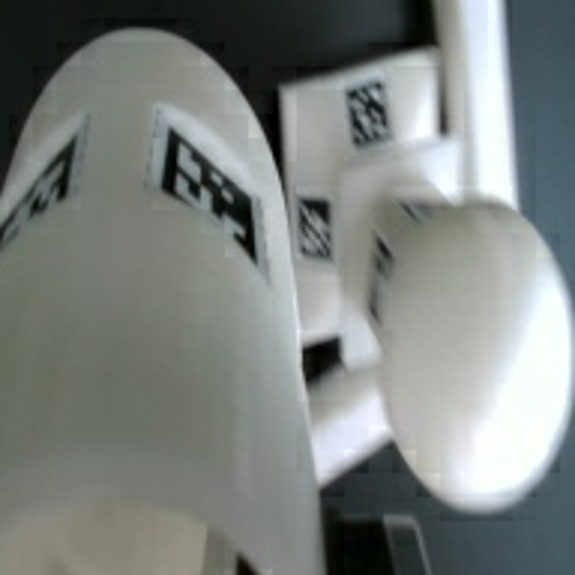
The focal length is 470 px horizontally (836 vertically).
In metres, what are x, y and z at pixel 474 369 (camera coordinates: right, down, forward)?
(0.057, 0.014, 0.145)

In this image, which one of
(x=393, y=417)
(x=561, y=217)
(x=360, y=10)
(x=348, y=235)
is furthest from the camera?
(x=561, y=217)

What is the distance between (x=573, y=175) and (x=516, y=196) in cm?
3.8

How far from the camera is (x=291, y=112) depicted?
0.25 m

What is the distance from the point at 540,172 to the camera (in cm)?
29.4

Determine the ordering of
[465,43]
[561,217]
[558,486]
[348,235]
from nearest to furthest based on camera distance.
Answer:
[348,235], [465,43], [561,217], [558,486]

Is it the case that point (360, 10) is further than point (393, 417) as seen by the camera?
Yes

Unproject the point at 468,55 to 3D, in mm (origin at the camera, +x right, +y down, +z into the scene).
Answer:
(90, -65, 239)

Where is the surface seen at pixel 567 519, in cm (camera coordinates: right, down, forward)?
(20.6, 9.6, 35.2)

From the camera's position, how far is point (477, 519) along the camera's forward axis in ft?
1.12

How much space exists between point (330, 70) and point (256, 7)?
4.5cm

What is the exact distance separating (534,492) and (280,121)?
239 mm

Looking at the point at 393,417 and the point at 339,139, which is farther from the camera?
the point at 339,139

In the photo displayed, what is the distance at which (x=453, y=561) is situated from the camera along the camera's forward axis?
1.127 feet

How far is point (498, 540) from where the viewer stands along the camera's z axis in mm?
346

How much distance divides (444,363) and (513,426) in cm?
2.2

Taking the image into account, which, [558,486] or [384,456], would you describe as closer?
[384,456]

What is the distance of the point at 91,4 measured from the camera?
23.6 cm

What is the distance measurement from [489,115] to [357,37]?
0.236 feet

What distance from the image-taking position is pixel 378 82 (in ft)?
0.83

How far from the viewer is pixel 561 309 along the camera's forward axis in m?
0.15

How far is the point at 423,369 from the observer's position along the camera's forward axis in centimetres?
15.4

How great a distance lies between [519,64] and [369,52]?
9.0 cm
